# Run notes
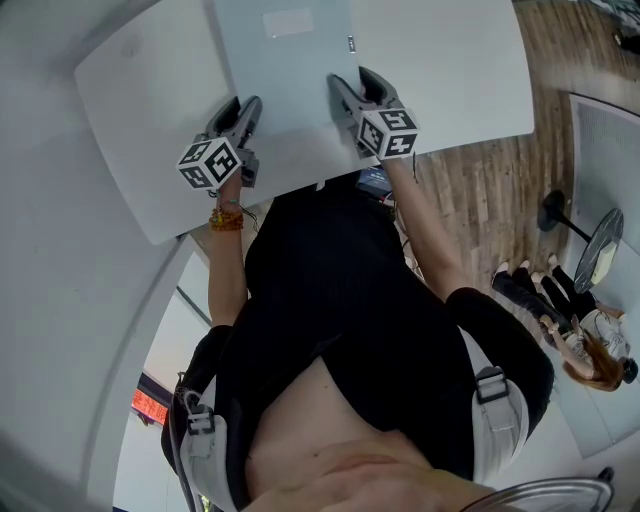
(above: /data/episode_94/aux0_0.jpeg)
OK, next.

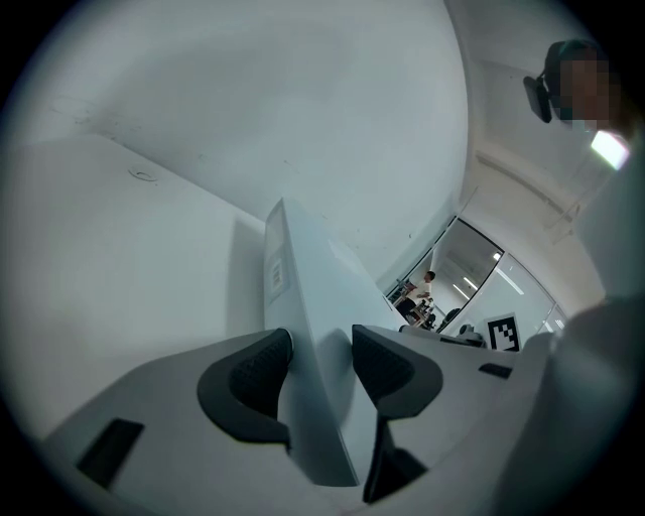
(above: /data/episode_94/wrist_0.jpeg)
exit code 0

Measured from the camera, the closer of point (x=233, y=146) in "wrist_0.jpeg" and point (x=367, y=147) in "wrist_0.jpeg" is point (x=233, y=146) in "wrist_0.jpeg".
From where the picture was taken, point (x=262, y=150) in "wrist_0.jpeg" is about 389mm away.
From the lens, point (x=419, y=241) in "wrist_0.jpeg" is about 1583mm away.
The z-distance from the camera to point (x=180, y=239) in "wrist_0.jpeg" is 171mm.
